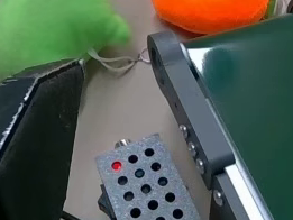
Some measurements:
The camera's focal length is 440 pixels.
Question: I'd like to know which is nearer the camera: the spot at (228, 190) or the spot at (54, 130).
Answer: The spot at (54, 130).

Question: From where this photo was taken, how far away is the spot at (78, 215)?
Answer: ~26.6 cm.

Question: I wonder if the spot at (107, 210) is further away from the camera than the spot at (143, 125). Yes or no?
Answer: No.

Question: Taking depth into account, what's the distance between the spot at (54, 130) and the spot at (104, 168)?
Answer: ~16.8 cm.

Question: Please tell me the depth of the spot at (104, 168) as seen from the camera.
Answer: ~24.8 cm.

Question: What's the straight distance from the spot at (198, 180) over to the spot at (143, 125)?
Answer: ~5.3 cm.

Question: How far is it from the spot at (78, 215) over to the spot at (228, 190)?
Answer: ~10.2 cm.

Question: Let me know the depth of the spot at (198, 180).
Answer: ~26.6 cm.

